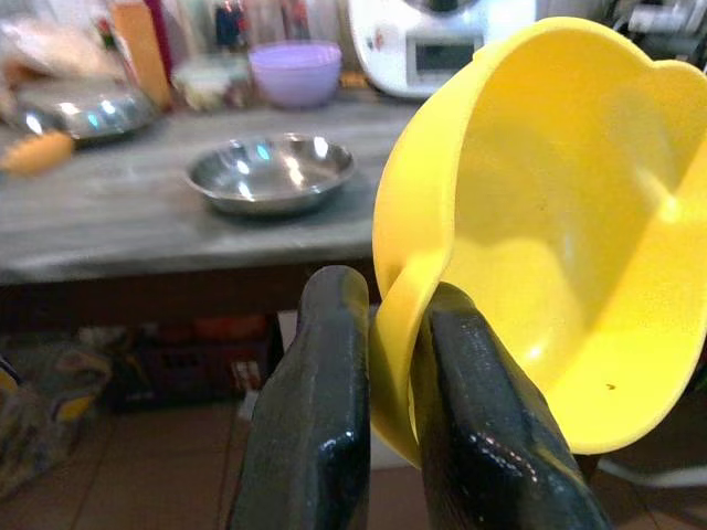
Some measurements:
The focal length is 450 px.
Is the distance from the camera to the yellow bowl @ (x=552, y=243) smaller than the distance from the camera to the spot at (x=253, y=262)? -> yes
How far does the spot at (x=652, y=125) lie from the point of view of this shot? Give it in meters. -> 0.152 meters
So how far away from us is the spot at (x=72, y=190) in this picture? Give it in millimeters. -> 451 millimeters
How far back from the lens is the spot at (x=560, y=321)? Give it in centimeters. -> 17.0 centimeters
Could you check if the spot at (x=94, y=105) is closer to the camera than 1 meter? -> yes
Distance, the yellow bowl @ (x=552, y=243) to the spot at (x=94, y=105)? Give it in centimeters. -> 59.0 centimeters
